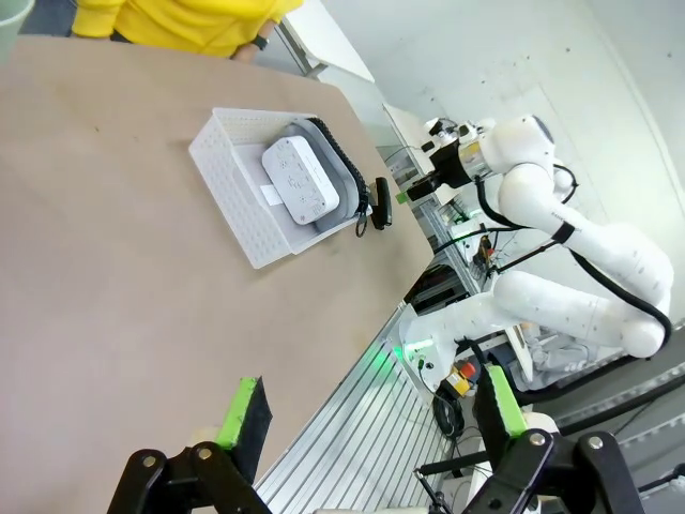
Query: Are the camera and the basket at (x=241, y=205) less than 8 inches apart? True or false?
Result: false
Query: From this vantage point, how far off is the point at (x=330, y=114) (inches)?
Result: ~37.4 inches
Query: Work out whether the point at (x=339, y=341) or the point at (x=56, y=290) is the more distant one.
Result: the point at (x=339, y=341)
Query: Tell me the distance from the camera to the point at (x=329, y=28). Use inches.
Result: ~56.7 inches
Query: camera to the point at (x=493, y=29) distance pls
Use inches.
Result: ~116.9 inches
Query: Estimate how far from the lens the point at (x=183, y=371) is. Use inches.
Result: ~14.1 inches
Query: Please tell me the depth of the point at (x=398, y=237) as seen from the camera. Use inches.
Result: ~37.5 inches
